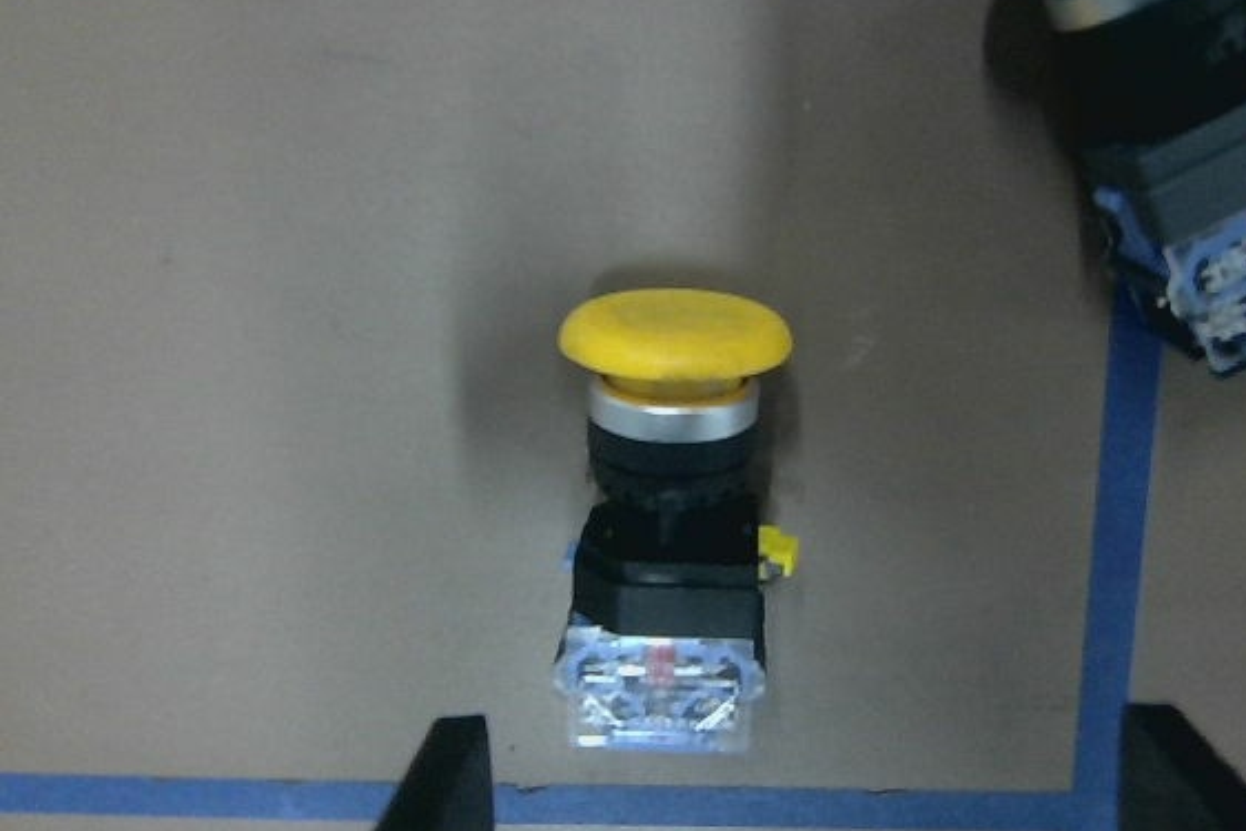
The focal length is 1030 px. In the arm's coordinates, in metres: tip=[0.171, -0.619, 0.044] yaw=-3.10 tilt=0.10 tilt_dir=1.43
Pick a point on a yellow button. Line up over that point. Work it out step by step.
Yellow button: pixel (672, 340)
Going straight down, the gripper lands at: (783, 602)
Gap right in the image ≈ -0.018 m
Gap up in the image ≈ 0.060 m
Image right, in the arm's axes = (cos(yaw), sin(yaw)) = (cos(-3.10), sin(-3.10)) = (-0.999, -0.042)
Image up, in the arm's axes = (-sin(yaw), cos(yaw)) = (0.042, -0.999)
Move = gap right · image right + gap up · image up = -0.018 · (-0.999, -0.042) + 0.060 · (0.042, -0.999) = (0.021, -0.059) m
Target = tip + move = (0.171, -0.619) + (0.021, -0.059) = (0.192, -0.678) m
Distance to move = √(0.021² + (-0.059)²) = 0.063 m
Lined up already (within 0.02 m)? 0.063 ≥ 0.02, so no
